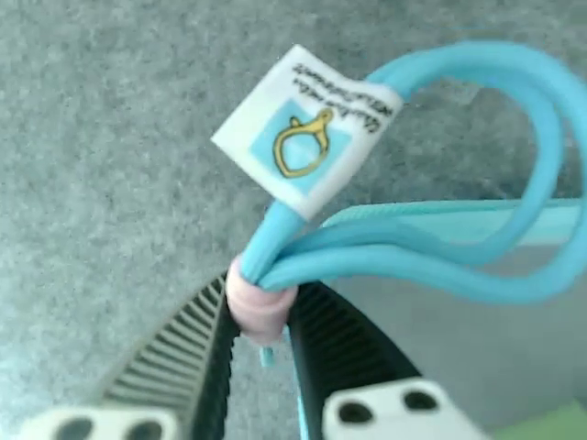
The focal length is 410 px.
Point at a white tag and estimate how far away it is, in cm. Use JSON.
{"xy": [304, 130], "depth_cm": 8.0}
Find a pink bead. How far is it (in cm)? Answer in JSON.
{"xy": [260, 312], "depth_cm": 10.3}
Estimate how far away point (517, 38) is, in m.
0.147
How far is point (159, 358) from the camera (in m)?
0.089
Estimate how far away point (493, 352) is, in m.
0.149
